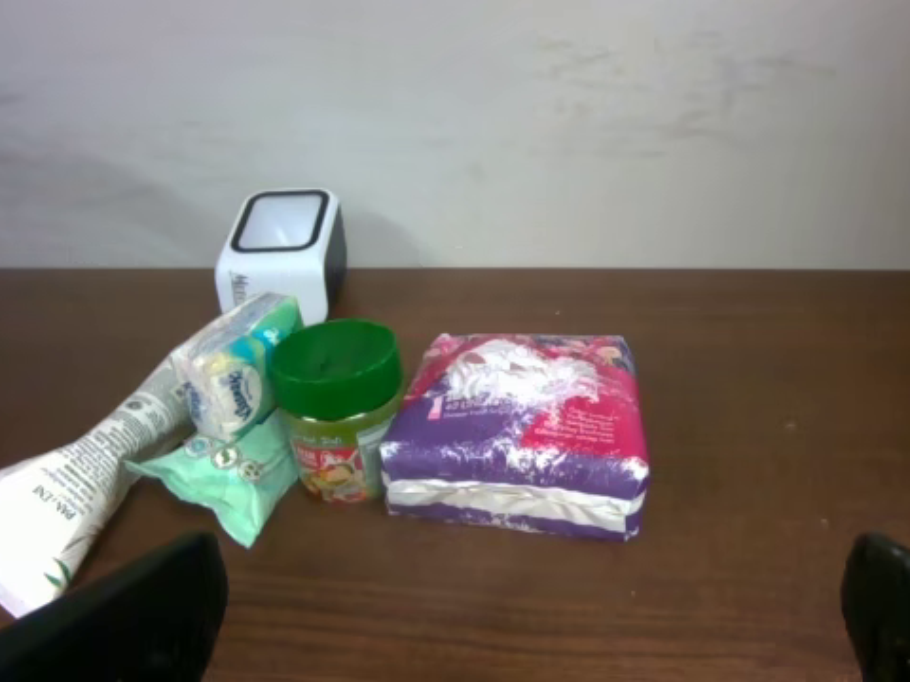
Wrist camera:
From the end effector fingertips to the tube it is 30.0 cm.
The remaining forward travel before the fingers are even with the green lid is 20.4 cm.
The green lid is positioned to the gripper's left.
